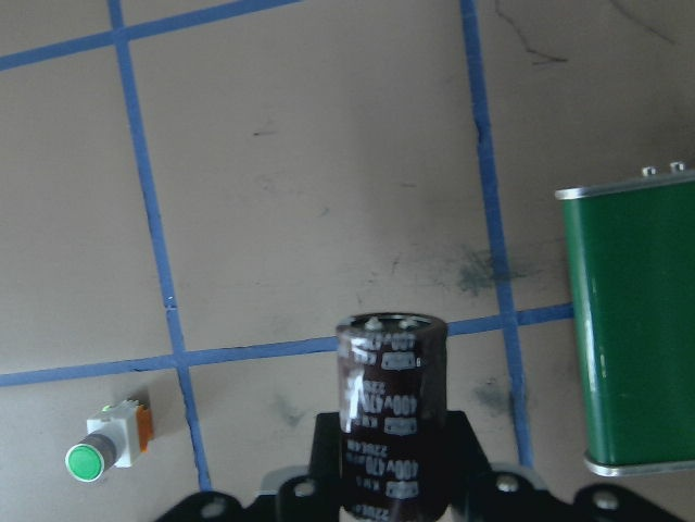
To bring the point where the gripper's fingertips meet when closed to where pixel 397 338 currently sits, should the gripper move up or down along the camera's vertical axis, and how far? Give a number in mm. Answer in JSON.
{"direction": "up", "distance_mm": 39}

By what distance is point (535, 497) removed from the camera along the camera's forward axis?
109mm

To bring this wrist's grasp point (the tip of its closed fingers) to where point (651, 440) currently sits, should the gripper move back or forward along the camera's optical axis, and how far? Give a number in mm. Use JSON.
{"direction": "forward", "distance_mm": 115}

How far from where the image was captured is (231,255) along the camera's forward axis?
1.203 feet

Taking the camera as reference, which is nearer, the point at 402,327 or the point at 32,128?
the point at 402,327

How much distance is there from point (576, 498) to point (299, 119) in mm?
296

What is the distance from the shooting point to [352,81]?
34.1 cm

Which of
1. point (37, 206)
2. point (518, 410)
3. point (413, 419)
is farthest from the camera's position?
point (37, 206)

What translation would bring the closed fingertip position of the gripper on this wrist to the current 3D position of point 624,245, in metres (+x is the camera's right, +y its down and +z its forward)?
(0.133, -0.066, 0.107)

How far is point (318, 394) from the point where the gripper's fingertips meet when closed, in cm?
21.8

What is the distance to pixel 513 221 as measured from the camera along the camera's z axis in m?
0.34

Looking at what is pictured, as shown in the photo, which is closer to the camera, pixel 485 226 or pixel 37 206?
pixel 485 226

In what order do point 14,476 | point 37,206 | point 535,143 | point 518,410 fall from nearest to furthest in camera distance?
point 535,143 < point 518,410 < point 37,206 < point 14,476

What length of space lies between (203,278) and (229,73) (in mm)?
148

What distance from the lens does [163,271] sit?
37.5 centimetres

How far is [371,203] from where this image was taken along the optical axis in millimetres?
349

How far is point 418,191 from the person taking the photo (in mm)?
344

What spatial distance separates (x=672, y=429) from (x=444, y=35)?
27.2 centimetres

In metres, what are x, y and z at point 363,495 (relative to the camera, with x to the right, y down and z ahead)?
(0.003, 0.059, 0.127)

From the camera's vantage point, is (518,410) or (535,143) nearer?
(535,143)

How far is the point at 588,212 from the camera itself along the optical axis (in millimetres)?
266

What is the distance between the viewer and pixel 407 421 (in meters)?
0.12

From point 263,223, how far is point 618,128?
0.804 feet

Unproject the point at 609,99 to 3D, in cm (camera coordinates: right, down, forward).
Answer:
(16.5, -10.3, 32.1)

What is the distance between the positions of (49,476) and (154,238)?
223 mm

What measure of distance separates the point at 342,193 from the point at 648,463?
0.803 ft

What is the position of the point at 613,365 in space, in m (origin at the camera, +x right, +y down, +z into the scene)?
(0.143, 0.058, 0.275)
